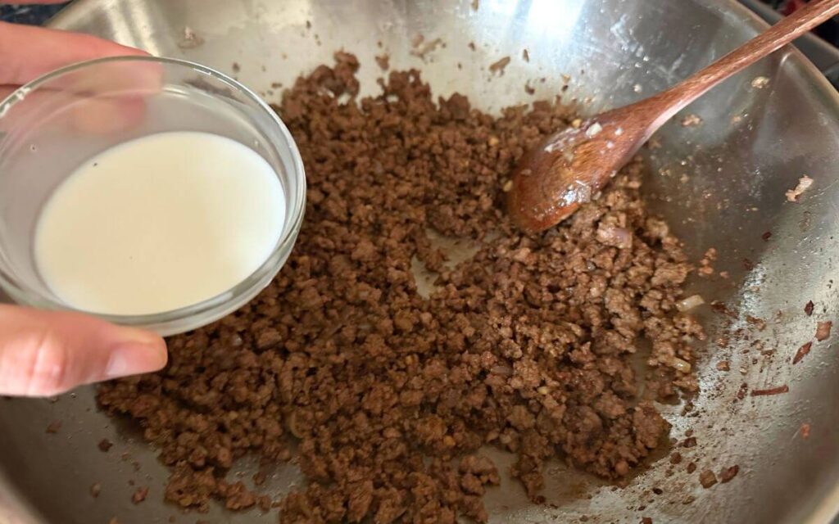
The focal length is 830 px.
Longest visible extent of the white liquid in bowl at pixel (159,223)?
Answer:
Around 61 millimetres.
